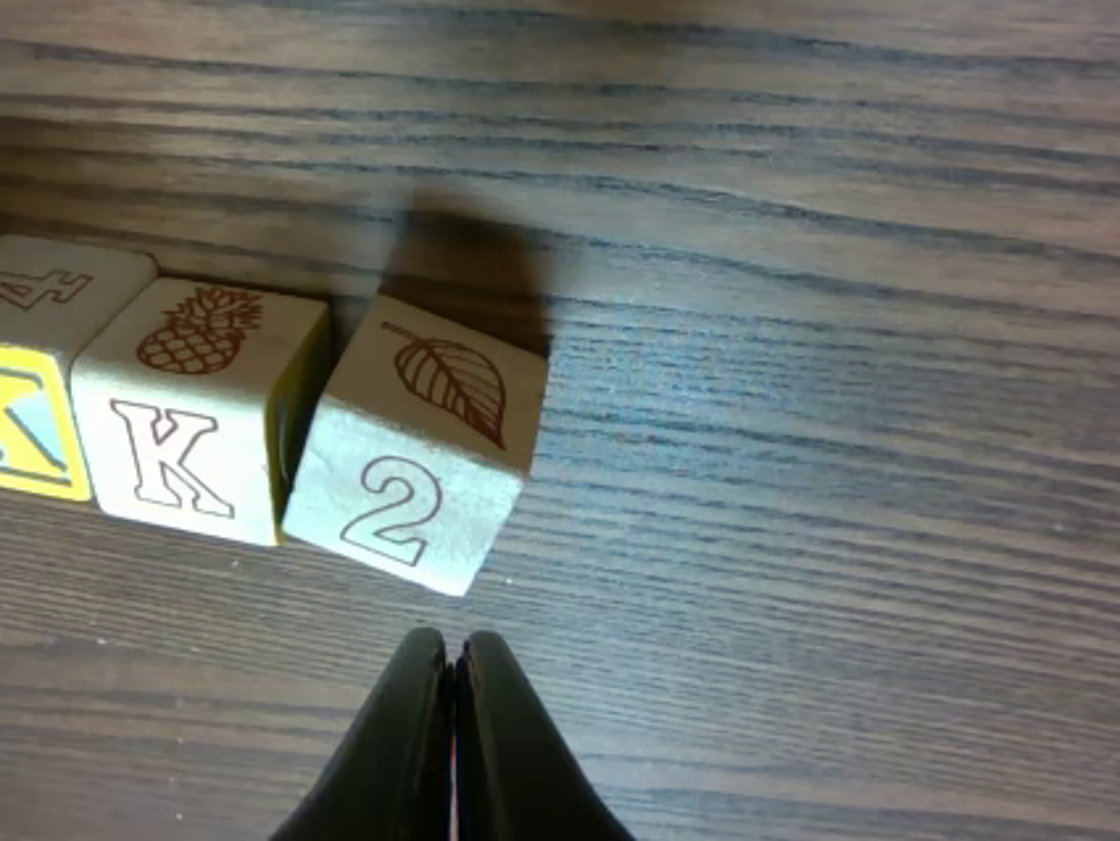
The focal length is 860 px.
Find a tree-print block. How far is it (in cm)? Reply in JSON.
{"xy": [422, 431], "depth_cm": 11.5}
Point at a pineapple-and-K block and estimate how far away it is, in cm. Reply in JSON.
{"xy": [201, 370], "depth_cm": 12.2}
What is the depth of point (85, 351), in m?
0.124
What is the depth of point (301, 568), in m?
0.182
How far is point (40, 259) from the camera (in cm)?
14.1
